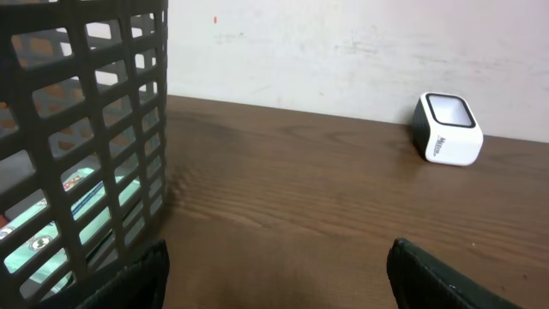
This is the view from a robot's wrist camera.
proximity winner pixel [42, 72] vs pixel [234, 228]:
Pixel [42, 72].
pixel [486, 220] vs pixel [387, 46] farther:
Pixel [387, 46].
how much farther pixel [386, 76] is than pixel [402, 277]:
0.476 m.
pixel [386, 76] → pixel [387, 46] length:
0.058 m.
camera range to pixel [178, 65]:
0.602 m.
